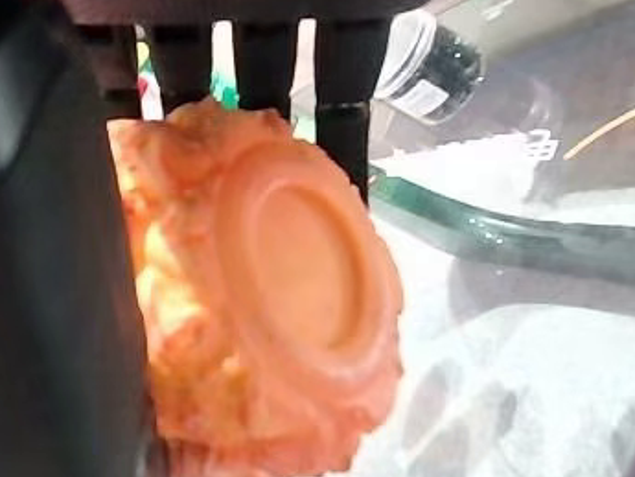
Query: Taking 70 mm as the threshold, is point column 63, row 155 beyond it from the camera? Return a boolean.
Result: false
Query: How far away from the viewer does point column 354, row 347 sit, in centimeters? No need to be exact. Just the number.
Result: 11
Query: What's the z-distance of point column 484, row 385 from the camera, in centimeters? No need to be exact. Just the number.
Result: 34
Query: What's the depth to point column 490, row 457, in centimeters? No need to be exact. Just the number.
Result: 32
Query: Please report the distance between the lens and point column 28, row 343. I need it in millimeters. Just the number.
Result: 57
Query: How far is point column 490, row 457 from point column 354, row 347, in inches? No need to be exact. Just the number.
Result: 9
